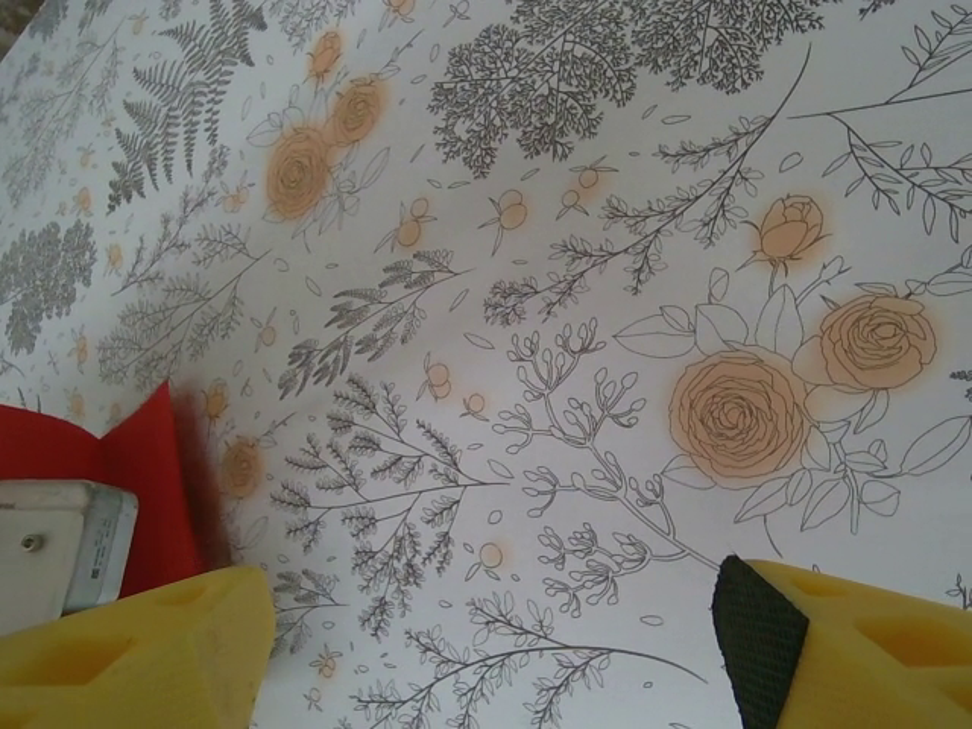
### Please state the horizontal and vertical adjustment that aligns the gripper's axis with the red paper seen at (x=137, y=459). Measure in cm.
left: 17.7cm, down: 9.6cm

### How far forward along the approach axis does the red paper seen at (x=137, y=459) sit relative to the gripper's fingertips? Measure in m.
around 0.179m

